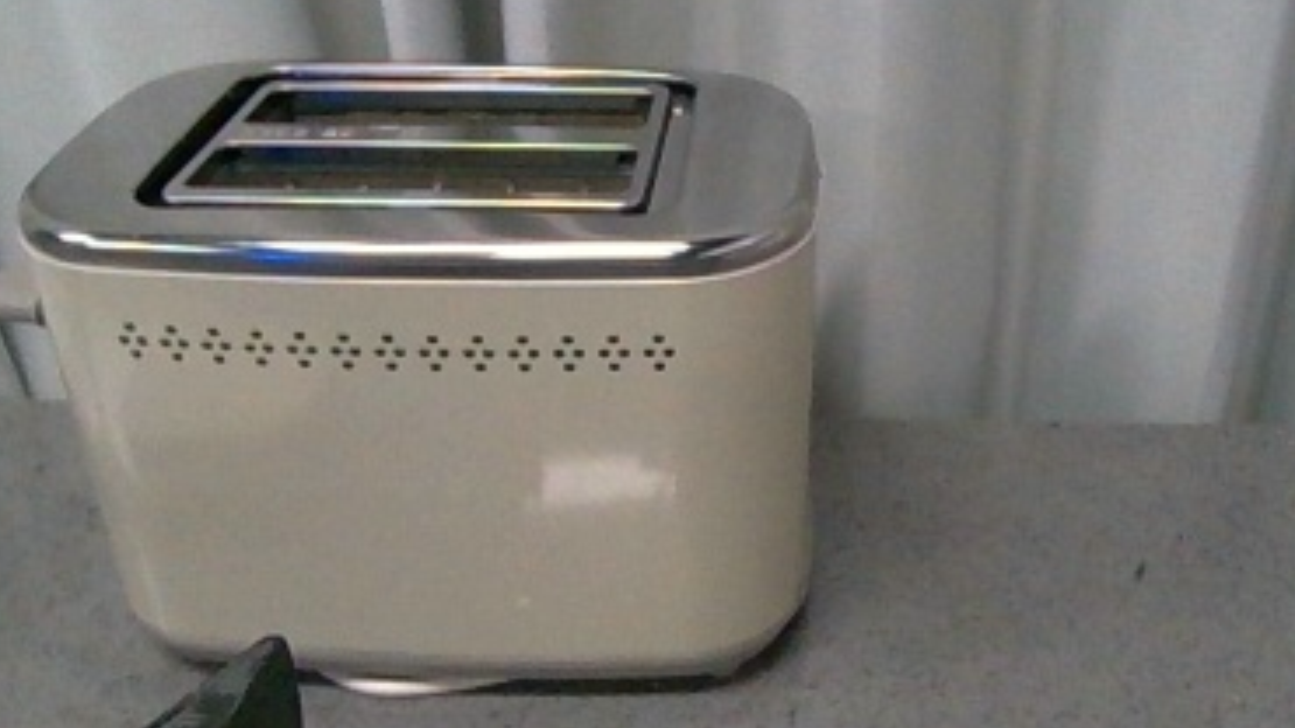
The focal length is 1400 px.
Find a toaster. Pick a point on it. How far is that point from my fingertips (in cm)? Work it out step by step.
Where the fingertips would meet: pixel (839, 676), depth ≈ 10.0 cm
Toaster: pixel (435, 348), depth ≈ 41.7 cm
Ahead = object depth - fingertip depth = 41.7 - 10.0 = 31.7 cm
Right of the fingertips ≈ -9.6 cm
Down from the fingertips ≈ -2.7 cm
Distance = sqrt(ahead^2 + right^2 + down^2) = sqrt(31.7^2 + (-9.6)^2 + (-2.7)^2) = 33.2 cm
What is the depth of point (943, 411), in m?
0.685
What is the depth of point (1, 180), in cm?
64.7
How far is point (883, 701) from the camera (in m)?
0.495
